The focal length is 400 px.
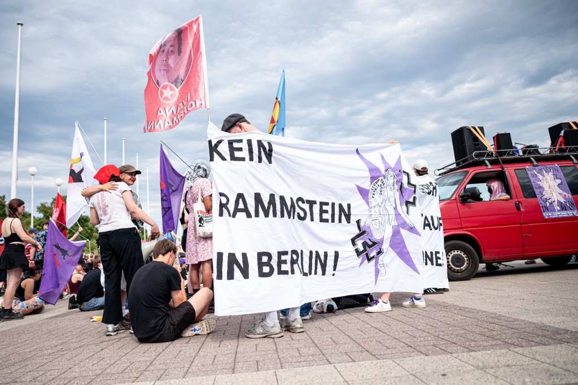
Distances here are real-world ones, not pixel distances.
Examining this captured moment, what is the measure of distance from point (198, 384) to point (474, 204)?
6.91 metres

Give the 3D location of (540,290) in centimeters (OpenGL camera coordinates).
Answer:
(374, -146, -592)

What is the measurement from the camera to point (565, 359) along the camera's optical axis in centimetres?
263

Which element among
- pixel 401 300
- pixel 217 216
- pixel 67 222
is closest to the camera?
pixel 217 216

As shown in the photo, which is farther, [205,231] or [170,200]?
[170,200]

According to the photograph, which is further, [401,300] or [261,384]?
[401,300]

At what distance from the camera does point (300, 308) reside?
470 cm

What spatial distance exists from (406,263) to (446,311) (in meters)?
0.78

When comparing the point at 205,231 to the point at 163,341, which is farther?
the point at 205,231

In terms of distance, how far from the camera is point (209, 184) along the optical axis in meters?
5.44

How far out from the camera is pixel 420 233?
548 centimetres

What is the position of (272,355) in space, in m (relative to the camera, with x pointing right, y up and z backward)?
(-0.14, -1.35, -3.29)

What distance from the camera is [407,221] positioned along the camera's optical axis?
540 cm

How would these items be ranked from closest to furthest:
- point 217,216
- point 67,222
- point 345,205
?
point 217,216 < point 345,205 < point 67,222

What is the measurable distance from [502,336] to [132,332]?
394cm

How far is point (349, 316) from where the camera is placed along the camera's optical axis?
16.2 feet

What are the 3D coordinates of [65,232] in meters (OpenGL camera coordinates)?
(-5.95, -1.05, -10.57)

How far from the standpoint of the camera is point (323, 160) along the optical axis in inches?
194

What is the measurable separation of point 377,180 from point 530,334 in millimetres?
2542

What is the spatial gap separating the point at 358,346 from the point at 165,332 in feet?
6.54

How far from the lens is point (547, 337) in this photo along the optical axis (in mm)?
3211

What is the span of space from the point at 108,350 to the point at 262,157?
2.51m

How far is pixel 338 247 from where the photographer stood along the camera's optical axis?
482 cm
